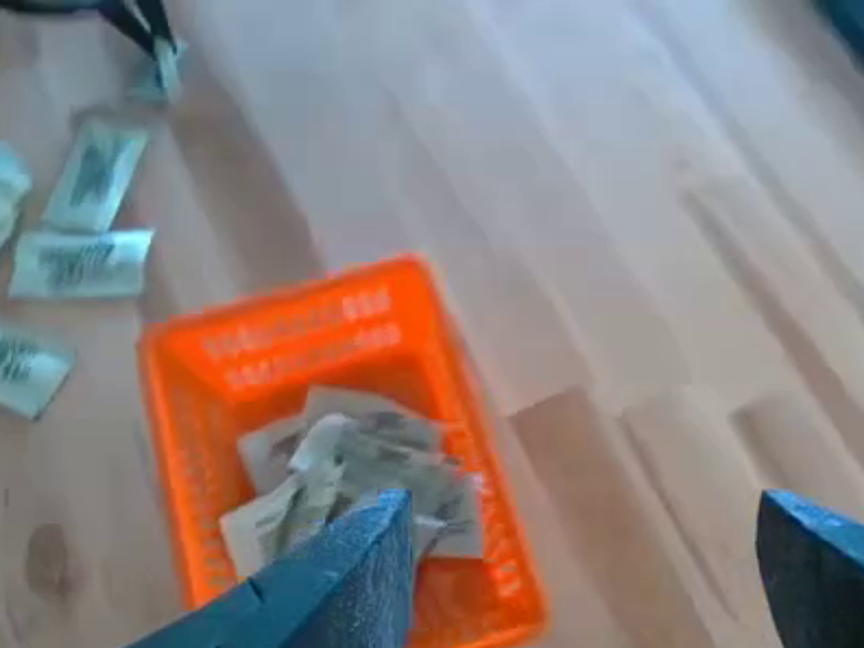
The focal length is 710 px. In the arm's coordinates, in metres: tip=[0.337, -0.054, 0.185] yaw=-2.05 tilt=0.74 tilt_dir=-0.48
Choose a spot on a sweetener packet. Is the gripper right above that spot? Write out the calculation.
Sweetener packet: pixel (108, 149)
Going straight down, the gripper lands at: (552, 617)
Gap right in the image ≈ -0.224 m
Gap up in the image ≈ 0.224 m
Image right, in the arm's axes = (cos(yaw), sin(yaw)) = (cos(-2.05), sin(-2.05)) = (-0.461, -0.887)
Image up, in the arm's axes = (-sin(yaw), cos(yaw)) = (0.887, -0.461)
Move = gap right * image right + gap up * image up = -0.224 * (-0.461, -0.887) + 0.224 * (0.887, -0.461) = (0.302, 0.095) m
Goal = tip + move = (0.337, -0.054) + (0.302, 0.095) = (0.639, 0.041) m
Length of the move = sqrt(0.302^2 + 0.095^2) = 0.317 m
Lined up (within 0.02 m)? 0.317 >= 0.02, so no
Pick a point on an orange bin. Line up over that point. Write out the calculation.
Orange bin: pixel (350, 330)
Going straight down, the gripper lands at: (552, 617)
Gap right in the image ≈ -0.086 m
Gap up in the image ≈ 0.114 m
Image right, in the arm's axes = (cos(yaw), sin(yaw)) = (cos(-2.05), sin(-2.05)) = (-0.461, -0.887)
Image up, in the arm's axes = (-sin(yaw), cos(yaw)) = (0.887, -0.461)
Move = gap right * image right + gap up * image up = -0.086 * (-0.461, -0.887) + 0.114 * (0.887, -0.461) = (0.141, 0.024) m
Goal = tip + move = (0.337, -0.054) + (0.141, 0.024) = (0.478, -0.030) m
Length of the move = sqrt(0.141^2 + 0.024^2) = 0.143 m
Lined up before moving (within 0.02 m)? 0.143 >= 0.02, so no
